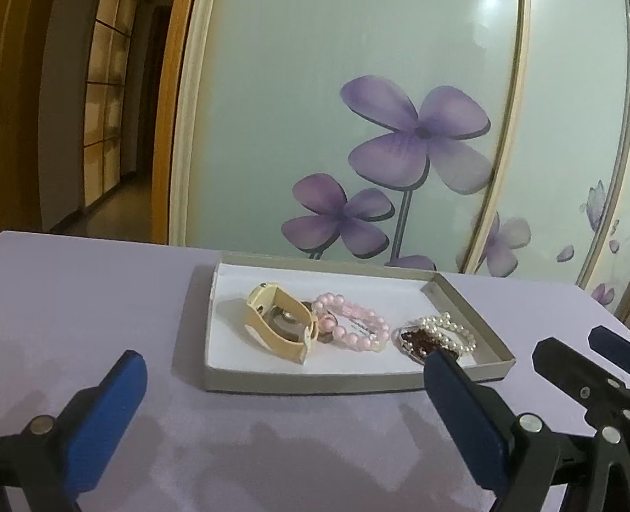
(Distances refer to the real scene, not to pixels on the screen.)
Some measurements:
How far do you reckon the point at (60, 96) is from the point at (229, 54)?
About 169.9 cm
How far do you reckon the point at (108, 89) is from the point at (369, 93)?
About 263.7 cm
How far do you reckon the point at (273, 406) is from the point at (398, 442)?
About 9.8 cm
What's the distance to the point at (60, 96) from the camera position?
About 145.0 cm
Please compare the point at (108, 89) and the point at (536, 149) and say which is nearer to the camera.
The point at (536, 149)
For this image, determine the depth of the point at (229, 54).
About 60.0 cm
When you look at this photo, can you tell me which of the two, the point at (369, 93) or the point at (398, 442), is positioned farther away from the camera that took it?
The point at (369, 93)
From the camera, how far is the point at (273, 406)?
About 22.8 cm
